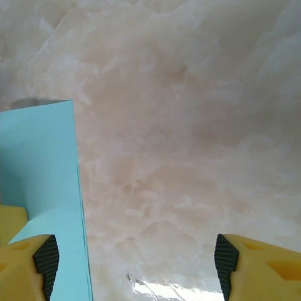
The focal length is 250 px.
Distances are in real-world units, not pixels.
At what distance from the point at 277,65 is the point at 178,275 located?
145 millimetres

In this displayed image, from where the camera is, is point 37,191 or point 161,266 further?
point 37,191

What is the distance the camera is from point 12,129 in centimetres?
26.0

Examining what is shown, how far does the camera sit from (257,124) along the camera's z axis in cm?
14.8

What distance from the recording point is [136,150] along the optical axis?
0.186 metres

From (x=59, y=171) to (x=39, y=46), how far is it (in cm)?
12.8

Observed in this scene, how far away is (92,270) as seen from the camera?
202 mm

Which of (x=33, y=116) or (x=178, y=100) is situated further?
(x=33, y=116)

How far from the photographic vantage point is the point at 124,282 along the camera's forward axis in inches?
7.37

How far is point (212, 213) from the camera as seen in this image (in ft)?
0.519

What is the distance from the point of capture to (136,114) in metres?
0.186

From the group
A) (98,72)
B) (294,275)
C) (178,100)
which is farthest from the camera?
(98,72)

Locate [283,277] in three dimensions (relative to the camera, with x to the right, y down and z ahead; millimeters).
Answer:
(39, 37, 74)

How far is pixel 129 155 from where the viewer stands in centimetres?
18.8

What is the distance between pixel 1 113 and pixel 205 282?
26.6 cm

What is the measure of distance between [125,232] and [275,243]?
0.101 metres

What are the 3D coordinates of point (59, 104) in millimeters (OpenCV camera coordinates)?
(-85, -42, 226)
